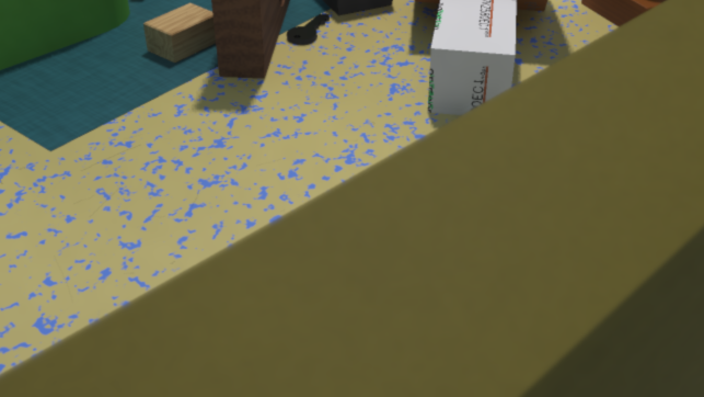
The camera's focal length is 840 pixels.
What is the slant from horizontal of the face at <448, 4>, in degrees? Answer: 0°
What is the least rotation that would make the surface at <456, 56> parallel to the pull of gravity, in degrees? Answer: 1°
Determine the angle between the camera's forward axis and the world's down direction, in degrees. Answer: 52°
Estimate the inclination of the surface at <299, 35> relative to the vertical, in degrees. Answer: 86°
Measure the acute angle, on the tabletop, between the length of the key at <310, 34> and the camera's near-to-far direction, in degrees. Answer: 28°
